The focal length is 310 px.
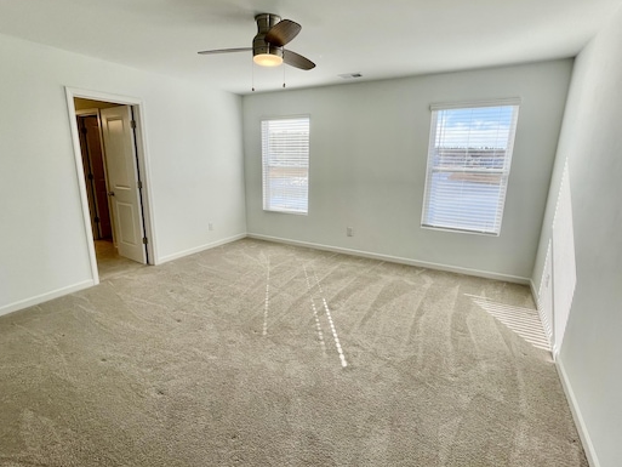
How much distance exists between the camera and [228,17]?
88.0 inches

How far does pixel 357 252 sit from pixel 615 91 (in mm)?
3238

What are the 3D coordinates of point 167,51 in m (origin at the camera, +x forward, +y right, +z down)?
(2.96, -1.42, -1.81)

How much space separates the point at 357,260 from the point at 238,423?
3077 millimetres

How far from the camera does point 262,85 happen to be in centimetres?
440

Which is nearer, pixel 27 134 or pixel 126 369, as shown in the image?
pixel 126 369

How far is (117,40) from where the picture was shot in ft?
8.76

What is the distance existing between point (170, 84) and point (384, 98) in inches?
113

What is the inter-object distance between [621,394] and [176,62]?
432cm

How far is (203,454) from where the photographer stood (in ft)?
5.14

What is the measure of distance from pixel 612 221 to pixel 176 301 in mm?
3447

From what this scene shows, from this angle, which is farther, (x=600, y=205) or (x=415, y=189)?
(x=415, y=189)

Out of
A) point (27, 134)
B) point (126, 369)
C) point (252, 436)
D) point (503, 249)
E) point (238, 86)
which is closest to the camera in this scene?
point (252, 436)

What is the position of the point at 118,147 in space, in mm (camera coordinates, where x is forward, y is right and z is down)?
(4041, -2610, -1169)

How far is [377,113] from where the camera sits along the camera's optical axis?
4.15 metres

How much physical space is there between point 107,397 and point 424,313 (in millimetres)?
2641

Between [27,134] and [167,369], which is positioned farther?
[27,134]

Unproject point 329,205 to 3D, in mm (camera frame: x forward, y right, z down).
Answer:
(4779, 272, -443)

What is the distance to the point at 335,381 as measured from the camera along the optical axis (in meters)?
2.11

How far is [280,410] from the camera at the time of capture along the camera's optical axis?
1852mm

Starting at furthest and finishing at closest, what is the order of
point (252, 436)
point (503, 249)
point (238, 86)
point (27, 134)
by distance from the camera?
point (238, 86) → point (503, 249) → point (27, 134) → point (252, 436)

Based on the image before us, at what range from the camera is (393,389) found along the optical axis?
80.4 inches

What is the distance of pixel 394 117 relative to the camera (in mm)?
4044
